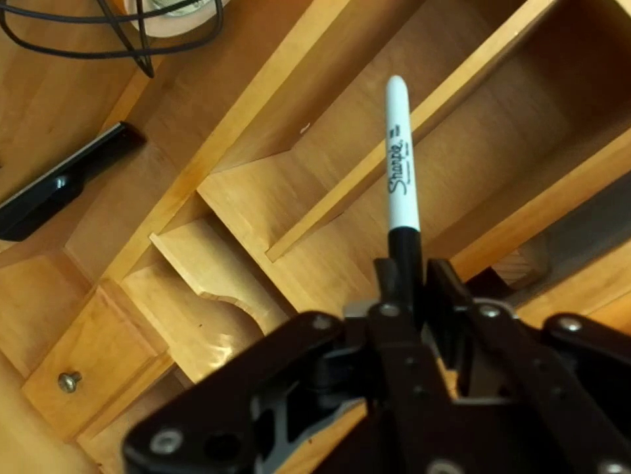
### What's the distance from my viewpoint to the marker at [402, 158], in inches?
approximately 7.6 inches

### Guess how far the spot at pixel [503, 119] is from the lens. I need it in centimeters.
approximately 40.2 centimeters

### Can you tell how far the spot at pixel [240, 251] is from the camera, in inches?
approximately 18.2 inches

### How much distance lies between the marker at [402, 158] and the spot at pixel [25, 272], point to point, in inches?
approximately 23.3 inches

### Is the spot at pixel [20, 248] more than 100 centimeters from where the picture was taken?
no

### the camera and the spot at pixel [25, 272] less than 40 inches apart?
yes

